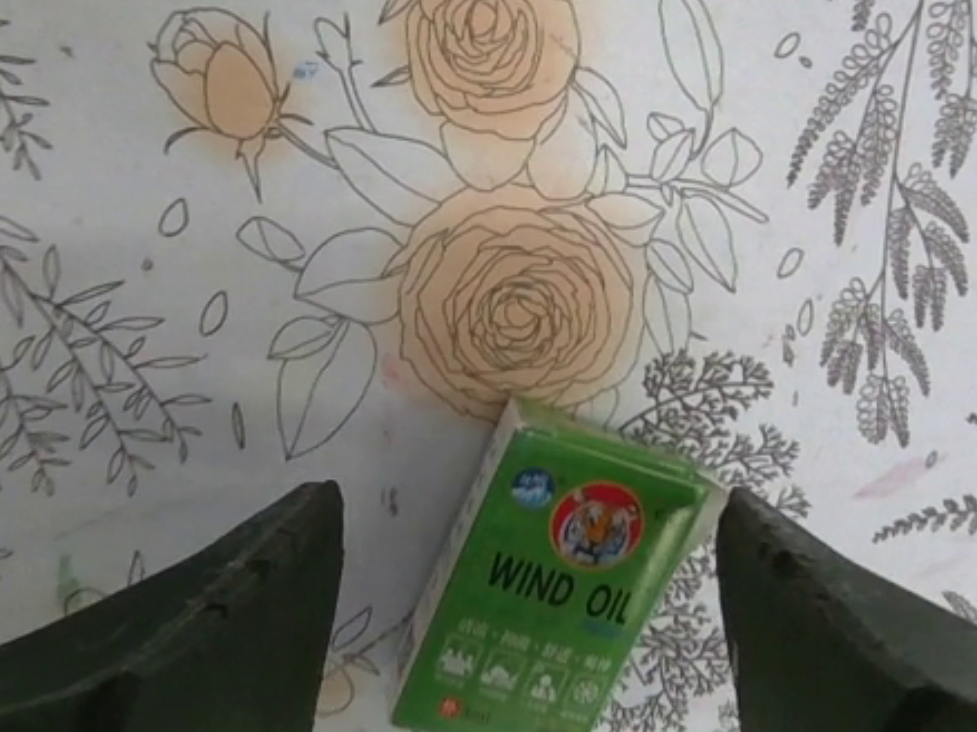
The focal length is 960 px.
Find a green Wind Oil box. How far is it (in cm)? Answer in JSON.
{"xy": [589, 512], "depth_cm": 15.2}
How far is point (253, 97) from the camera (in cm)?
14.0
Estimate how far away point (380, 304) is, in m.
0.153
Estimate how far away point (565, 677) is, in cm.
16.1
